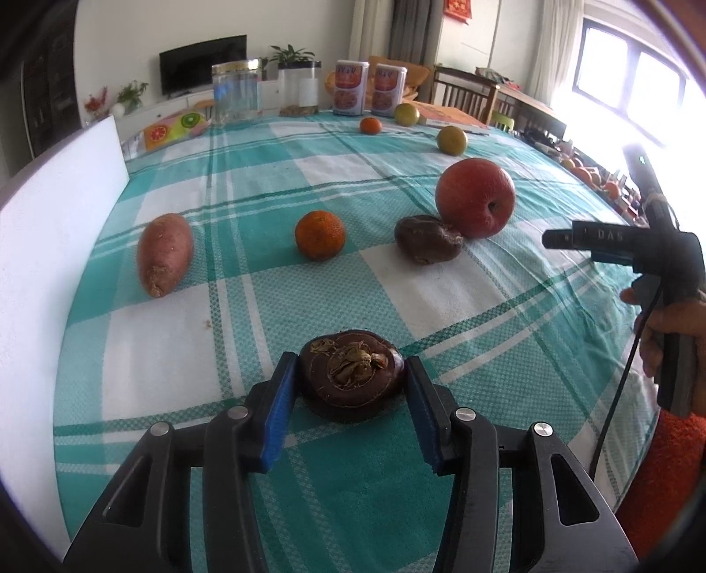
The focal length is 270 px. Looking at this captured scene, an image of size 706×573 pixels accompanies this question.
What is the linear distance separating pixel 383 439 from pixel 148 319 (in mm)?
145

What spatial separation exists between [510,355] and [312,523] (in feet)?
0.444

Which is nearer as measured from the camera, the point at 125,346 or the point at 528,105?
the point at 125,346

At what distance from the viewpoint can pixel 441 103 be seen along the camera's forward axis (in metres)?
1.877

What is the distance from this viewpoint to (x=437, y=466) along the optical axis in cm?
6.1

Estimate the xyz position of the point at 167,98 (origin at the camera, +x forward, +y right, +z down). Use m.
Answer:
(1.668, -1.753, -1.858)

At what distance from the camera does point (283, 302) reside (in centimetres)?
15.1

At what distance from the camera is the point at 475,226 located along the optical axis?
186 mm

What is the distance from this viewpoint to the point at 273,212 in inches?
8.17

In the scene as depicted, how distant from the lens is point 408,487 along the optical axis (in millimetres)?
91

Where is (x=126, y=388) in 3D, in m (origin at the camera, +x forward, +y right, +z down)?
(0.101, -0.117, 0.051)

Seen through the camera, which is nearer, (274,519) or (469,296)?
(274,519)

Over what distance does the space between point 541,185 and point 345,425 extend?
0.472 metres

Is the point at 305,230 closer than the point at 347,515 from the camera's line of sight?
No

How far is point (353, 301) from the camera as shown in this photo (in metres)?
0.155

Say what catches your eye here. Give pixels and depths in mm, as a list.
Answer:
- dark wrinkled fruit (352, 375): 103 mm
- tins (351, 88): 415 mm
- counter (441, 304): 158 mm

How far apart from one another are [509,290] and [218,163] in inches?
12.99

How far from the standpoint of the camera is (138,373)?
108 millimetres
